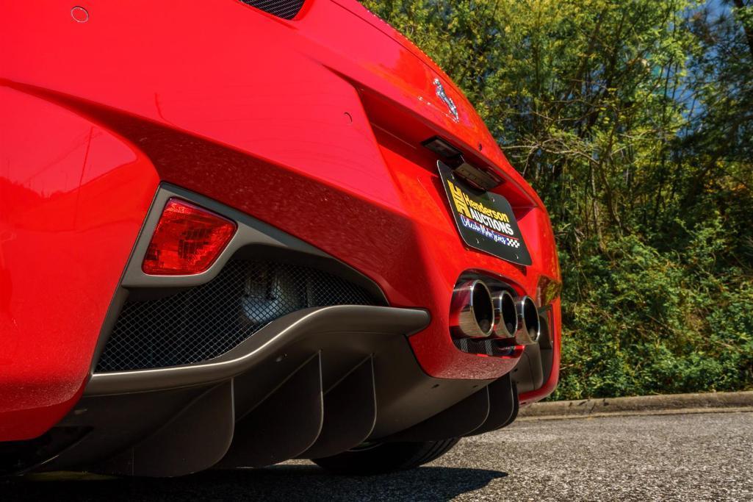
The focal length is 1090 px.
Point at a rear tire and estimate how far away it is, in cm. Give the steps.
Position in the image: (386, 458)
Endpoints: (314, 462), (457, 442)
Span in the image = sqrt((457 - 314)^2 + (462 - 442)^2) = 144 px
True span: about 31.8 cm
Depth = focal length * true span / span in the image = 1090 * 31.8 / 144 = 240.7 cm
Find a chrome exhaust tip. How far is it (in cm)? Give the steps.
Position in the image: (472, 310)
Endpoints: (469, 281), (475, 337)
Span in the image = sqrt((475 - 469)^2 + (337 - 281)^2) = 56 px
True span: about 9.2 cm
Depth = focal length * true span / span in the image = 1090 * 9.2 / 56 = 179.1 cm
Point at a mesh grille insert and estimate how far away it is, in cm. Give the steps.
Position in the image: (218, 314)
Endpoints: (103, 352), (358, 287)
Span in the image = sqrt((358 - 103)^2 + (352 - 287)^2) = 263 px
True span: about 35.9 cm
Depth = focal length * true span / span in the image = 1090 * 35.9 / 263 = 148.8 cm
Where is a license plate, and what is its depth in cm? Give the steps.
Position in the image: (484, 219)
Endpoints: (438, 164), (527, 264)
Span in the image = sqrt((527 - 438)^2 + (264 - 164)^2) = 134 px
True span: about 24.0 cm
Depth = focal length * true span / span in the image = 1090 * 24.0 / 134 = 195.2 cm
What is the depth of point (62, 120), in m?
1.314
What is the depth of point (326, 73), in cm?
160.2
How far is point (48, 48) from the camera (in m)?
1.323
